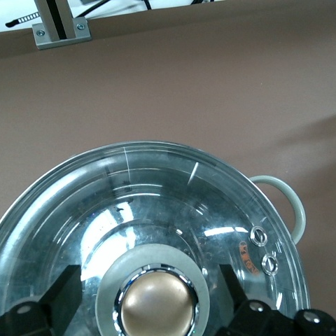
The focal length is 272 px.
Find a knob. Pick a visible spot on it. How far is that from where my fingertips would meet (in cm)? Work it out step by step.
Where the fingertips would meet: pixel (149, 273), depth ≈ 16.4 cm
Knob: pixel (158, 308), depth ≈ 14.0 cm
Forward = object depth - fingertip depth = 14.0 - 16.4 = -2.4 cm
Right of the fingertips ≈ 0.6 cm
Down from the fingertips ≈ 0.9 cm
Total distance = √(forward² + right² + down²) = √((-2.4)² + 0.6² + 0.9²) = 2.6 cm
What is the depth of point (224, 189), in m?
0.20
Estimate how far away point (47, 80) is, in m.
0.39
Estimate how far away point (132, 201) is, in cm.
19.8
